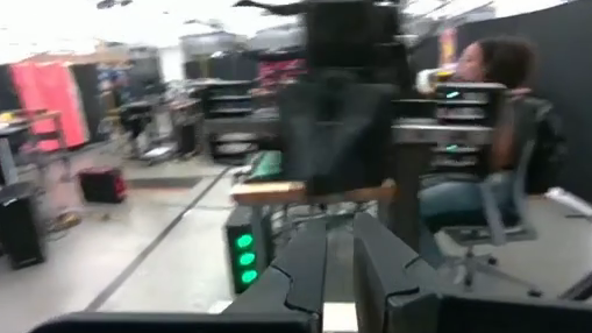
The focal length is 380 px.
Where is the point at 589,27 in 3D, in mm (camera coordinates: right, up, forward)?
(2262, 1073, 2921)

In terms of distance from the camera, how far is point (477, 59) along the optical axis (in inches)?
71.50

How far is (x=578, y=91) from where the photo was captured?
302.2 cm

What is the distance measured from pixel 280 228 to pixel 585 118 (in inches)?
101.50

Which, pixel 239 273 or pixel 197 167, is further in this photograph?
pixel 197 167

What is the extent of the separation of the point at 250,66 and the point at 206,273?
3769 mm

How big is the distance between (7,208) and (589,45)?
4.603 m

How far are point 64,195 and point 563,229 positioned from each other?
16.124 ft

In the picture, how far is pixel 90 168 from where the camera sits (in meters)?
4.011

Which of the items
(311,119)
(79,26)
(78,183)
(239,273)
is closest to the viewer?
(311,119)

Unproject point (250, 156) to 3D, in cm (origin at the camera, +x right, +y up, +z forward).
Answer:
(-3.2, 0.7, 26.5)

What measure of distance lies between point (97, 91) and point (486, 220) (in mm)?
5085

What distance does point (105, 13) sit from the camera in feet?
16.149

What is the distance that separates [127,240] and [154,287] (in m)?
0.868

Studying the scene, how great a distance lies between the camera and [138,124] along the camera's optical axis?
17.622ft

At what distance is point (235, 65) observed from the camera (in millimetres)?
5602

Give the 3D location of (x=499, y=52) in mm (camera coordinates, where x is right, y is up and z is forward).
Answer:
(939, 523, 1745)

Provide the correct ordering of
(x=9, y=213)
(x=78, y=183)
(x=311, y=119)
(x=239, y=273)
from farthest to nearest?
1. (x=78, y=183)
2. (x=9, y=213)
3. (x=239, y=273)
4. (x=311, y=119)

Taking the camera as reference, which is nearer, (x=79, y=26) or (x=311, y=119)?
(x=311, y=119)

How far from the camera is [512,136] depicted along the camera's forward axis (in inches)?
71.38

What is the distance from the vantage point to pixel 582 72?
2.990 meters

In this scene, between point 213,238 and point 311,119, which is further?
point 213,238

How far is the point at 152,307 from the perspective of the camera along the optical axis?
7.474 feet
